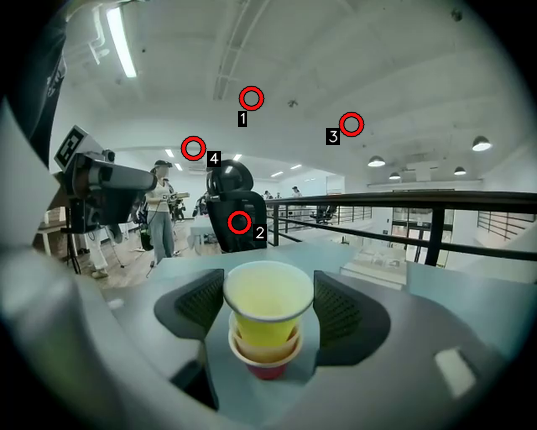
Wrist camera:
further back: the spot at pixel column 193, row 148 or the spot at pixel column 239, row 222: the spot at pixel column 193, row 148
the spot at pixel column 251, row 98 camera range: 2.5 m
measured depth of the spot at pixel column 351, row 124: 3.1 m
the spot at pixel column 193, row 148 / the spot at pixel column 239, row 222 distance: 2.7 m
